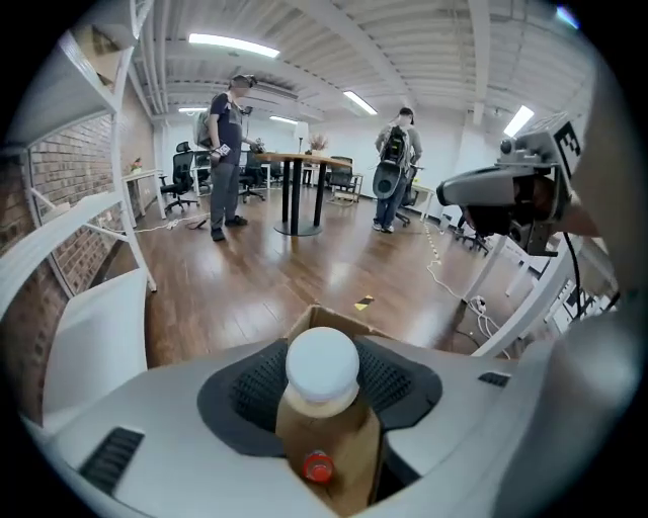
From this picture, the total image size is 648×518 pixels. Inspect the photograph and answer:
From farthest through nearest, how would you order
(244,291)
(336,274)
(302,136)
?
(302,136), (336,274), (244,291)

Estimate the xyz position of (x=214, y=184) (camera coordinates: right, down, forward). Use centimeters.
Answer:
(-98.6, -65.3, 113.1)

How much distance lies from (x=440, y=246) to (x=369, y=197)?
3082 mm

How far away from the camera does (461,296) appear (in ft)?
3.09

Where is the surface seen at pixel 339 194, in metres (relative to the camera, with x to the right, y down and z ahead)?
(0.404, -1.596, 3.741)

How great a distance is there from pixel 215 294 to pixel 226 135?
4.344 ft

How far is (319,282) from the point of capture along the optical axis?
948 mm

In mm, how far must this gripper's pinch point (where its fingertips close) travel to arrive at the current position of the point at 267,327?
644

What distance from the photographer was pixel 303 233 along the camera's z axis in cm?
158.0

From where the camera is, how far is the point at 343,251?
1.35 m

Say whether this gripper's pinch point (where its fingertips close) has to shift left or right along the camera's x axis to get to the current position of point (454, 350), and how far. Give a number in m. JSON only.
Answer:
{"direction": "right", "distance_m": 0.658}

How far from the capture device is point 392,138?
1397 millimetres

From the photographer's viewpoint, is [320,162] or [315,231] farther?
[315,231]

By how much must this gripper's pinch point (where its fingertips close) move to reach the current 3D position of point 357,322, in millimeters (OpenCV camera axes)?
(79, 113, 257)

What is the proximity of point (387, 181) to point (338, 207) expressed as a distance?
4.271ft

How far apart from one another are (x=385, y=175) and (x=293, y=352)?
2010mm

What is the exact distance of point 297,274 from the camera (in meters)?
0.99

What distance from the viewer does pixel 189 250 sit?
1.06 m

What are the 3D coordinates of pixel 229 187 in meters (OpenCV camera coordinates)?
(-0.979, -0.721, 1.363)

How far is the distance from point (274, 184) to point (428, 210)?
4.79m

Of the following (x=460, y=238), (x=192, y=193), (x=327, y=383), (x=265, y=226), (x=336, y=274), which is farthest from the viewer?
(x=192, y=193)

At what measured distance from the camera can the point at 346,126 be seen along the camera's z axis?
12.915ft

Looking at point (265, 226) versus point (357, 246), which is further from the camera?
point (265, 226)

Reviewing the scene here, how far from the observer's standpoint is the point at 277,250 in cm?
123.5

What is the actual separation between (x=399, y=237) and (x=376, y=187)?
2.325ft

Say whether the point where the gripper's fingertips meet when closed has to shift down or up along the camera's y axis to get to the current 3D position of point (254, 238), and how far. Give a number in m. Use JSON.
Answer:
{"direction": "up", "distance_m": 0.232}

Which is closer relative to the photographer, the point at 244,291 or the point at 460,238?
the point at 244,291
